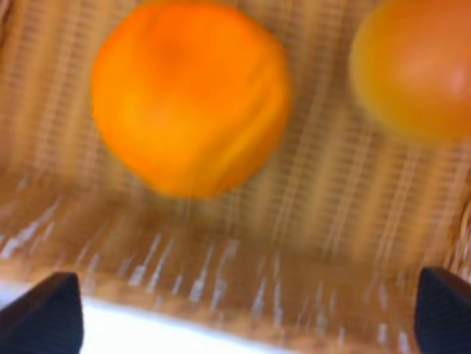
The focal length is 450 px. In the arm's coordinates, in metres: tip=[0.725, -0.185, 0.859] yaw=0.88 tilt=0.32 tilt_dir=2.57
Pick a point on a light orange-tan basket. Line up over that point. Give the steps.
Light orange-tan basket: pixel (303, 261)
Where the gripper would land: (243, 219)
Offset right in the image ~ 0.030 m
Offset up in the image ~ -0.019 m
Image right, in the arm's axes = (cos(yaw), sin(yaw)) = (cos(0.88), sin(0.88)) = (0.637, 0.771)
Image up, in the arm's axes = (-sin(yaw), cos(yaw)) = (-0.771, 0.637)
Move = offset right * image right + offset up * image up = 0.030 * (0.637, 0.771) + (-0.019) * (-0.771, 0.637) = (0.034, 0.011) m
New position = tip + move = (0.725, -0.185) + (0.034, 0.011) = (0.759, -0.174) m
Length of the move = sqrt(0.034**2 + 0.011**2) = 0.036 m
Lined up to begin with (within 0.02 m)? 0.036 >= 0.02, so no
